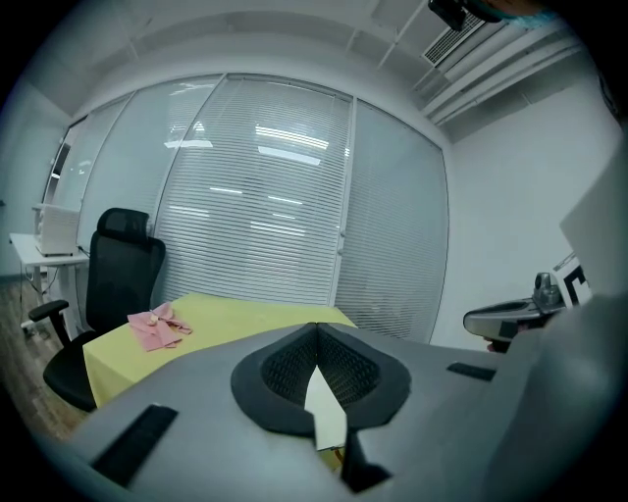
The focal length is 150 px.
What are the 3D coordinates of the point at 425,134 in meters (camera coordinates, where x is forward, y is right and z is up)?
(1.071, 1.133, 1.193)

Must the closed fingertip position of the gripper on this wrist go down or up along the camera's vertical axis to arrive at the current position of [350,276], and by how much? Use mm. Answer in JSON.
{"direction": "down", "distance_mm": 96}

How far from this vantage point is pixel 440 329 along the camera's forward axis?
1.01 metres

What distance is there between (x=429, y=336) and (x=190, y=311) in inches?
68.89

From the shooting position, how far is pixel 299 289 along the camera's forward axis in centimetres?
76.7

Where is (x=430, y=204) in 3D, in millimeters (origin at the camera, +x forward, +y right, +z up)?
(1051, 988, 398)

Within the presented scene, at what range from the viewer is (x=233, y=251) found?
68.3 cm

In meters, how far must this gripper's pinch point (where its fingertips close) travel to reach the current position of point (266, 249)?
0.67

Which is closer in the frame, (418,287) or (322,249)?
(322,249)

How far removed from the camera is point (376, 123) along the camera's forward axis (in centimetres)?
93.8

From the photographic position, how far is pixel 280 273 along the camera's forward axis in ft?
2.44

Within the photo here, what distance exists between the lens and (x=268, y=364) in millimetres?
57

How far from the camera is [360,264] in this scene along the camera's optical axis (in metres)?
0.87

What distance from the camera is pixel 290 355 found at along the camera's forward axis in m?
0.07

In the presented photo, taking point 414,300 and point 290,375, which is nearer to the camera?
point 290,375

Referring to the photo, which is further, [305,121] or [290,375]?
[305,121]

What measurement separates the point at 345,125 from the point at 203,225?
1122 mm

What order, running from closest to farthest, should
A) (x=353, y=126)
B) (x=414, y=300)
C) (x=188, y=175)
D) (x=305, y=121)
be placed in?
(x=188, y=175) < (x=305, y=121) < (x=353, y=126) < (x=414, y=300)

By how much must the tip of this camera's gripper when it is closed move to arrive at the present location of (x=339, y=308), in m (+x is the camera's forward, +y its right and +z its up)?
(0.723, 0.134, -0.287)

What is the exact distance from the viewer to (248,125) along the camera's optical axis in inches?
27.35

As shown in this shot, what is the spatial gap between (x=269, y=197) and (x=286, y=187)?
105 millimetres

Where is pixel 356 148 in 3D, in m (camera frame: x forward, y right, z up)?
(0.880, 0.287, 0.704)

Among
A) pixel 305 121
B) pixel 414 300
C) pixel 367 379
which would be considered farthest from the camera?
pixel 414 300

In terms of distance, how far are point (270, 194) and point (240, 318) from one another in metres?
0.60

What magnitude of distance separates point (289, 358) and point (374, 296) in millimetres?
942

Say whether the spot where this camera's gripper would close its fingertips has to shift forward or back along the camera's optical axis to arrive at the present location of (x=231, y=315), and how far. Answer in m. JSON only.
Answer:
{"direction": "forward", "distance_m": 0.385}

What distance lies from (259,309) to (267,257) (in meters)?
0.26
